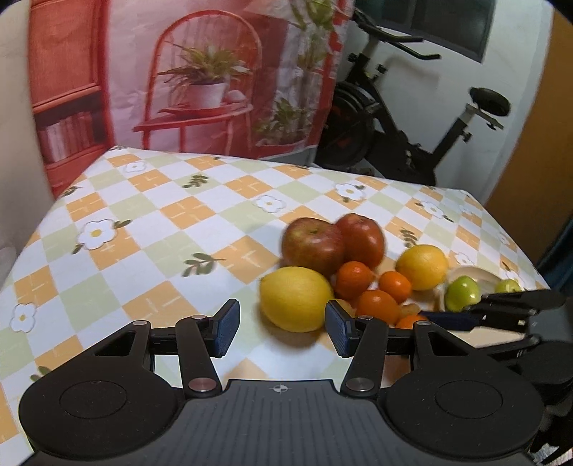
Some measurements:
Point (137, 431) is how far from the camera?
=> Looking through the camera, point (137, 431) is about 1.6 inches away.
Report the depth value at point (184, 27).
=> Relative to the camera, point (184, 27) sits at a depth of 20.9 inches.
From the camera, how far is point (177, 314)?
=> Looking through the camera, point (177, 314) is about 8.9 inches away.
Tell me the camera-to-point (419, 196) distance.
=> In camera coordinates, point (419, 196) has a depth of 19.6 inches.
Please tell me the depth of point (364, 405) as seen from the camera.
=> The estimated depth of point (364, 405) from the camera is 2.1 inches.
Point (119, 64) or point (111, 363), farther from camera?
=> Out of point (119, 64) and point (111, 363), the one further from the camera is point (119, 64).
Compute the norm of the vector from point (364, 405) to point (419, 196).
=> The real-world distance between point (364, 405) and point (419, 196) is approximately 21.2 inches.
